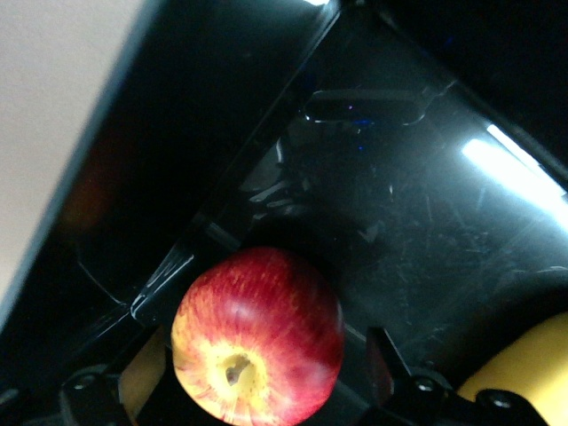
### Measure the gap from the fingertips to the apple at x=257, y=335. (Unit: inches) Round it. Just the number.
2

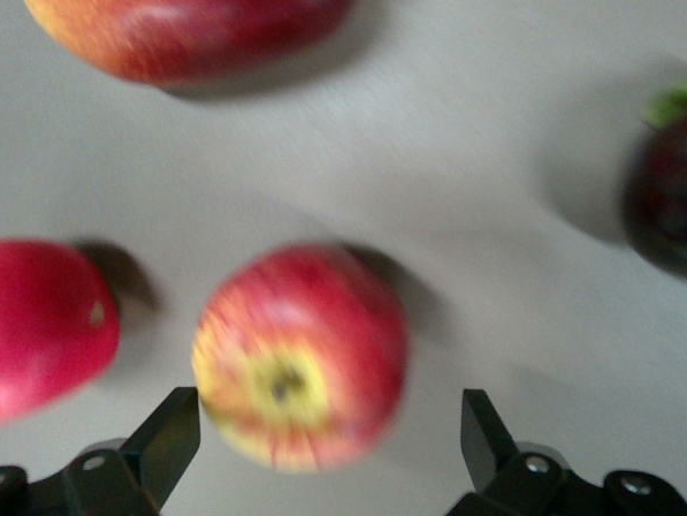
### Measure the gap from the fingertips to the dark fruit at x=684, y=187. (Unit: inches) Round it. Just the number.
5

